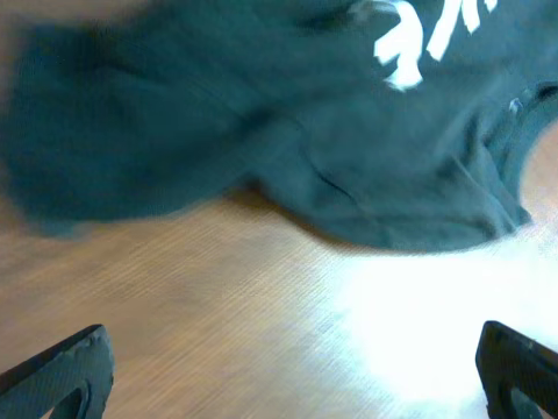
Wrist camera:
end effector centering move for the black garment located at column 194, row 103: 5.0 centimetres to the left and 3.8 centimetres up
the black garment along-axis offset from the fingertips: 11.9 centimetres
